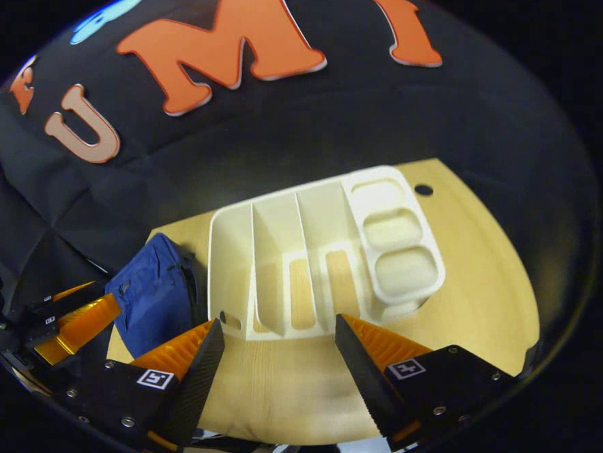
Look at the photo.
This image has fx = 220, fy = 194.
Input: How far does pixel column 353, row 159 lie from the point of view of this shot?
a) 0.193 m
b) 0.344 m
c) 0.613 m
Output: c) 0.613 m
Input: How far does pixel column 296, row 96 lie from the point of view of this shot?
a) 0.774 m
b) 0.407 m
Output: b) 0.407 m
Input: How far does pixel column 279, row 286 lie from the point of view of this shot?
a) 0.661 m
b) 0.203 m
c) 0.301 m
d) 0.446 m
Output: d) 0.446 m
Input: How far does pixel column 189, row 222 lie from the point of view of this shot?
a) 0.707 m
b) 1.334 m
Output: a) 0.707 m
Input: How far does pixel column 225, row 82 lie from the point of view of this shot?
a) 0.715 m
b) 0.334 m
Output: b) 0.334 m
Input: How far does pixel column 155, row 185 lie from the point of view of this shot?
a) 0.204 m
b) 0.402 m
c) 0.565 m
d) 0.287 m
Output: c) 0.565 m
